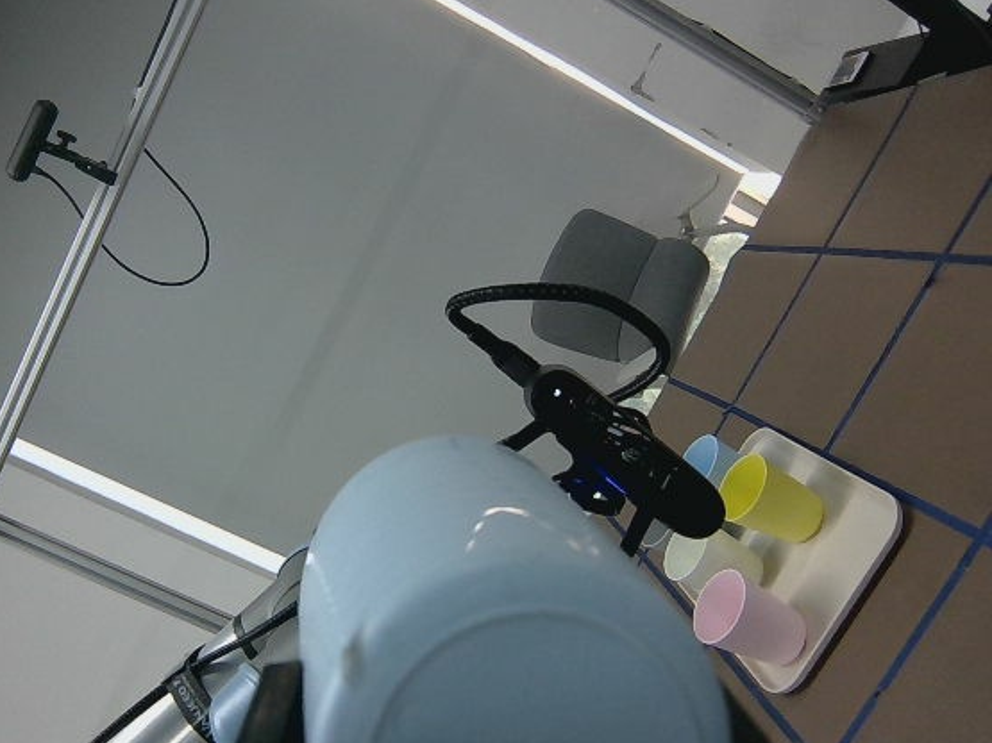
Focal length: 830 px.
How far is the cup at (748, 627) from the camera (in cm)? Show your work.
Real size ≈ 6.6 cm
Endpoints: (741, 654), (760, 587)
Size in pixels = √((760 − 741)² + (654 − 587)²) = 70 px
Depth = focal length × real size ÷ size in pixels = 830 × 6.6 ÷ 70 = 78.3 cm
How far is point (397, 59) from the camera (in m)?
2.25
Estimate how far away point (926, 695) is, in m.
0.65
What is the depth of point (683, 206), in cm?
234.8
